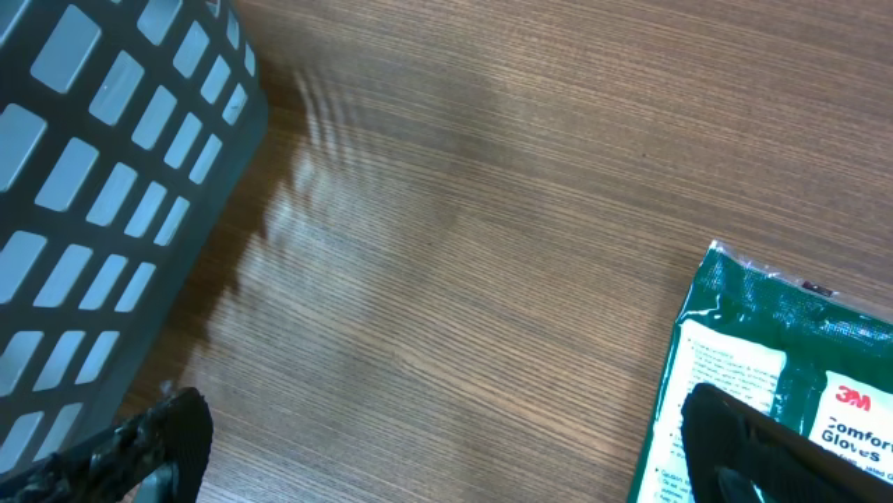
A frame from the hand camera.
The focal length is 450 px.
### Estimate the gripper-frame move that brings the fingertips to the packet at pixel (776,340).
0.172 m right, 0.072 m down, 0.120 m forward.

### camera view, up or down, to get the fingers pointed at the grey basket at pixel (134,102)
Up.

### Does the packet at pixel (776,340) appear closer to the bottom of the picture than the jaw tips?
No.

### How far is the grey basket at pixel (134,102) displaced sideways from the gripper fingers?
0.126 m left.

